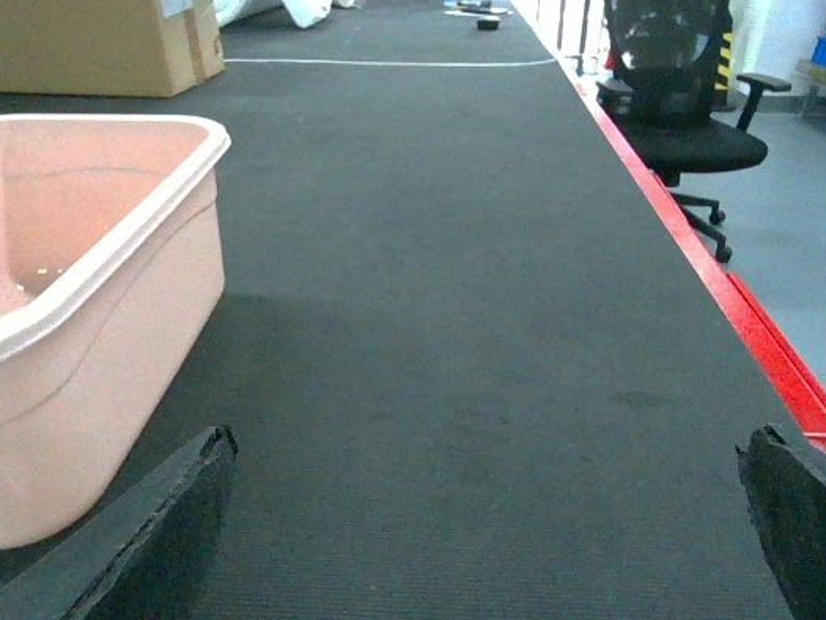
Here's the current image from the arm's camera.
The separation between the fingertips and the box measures 23.1cm.
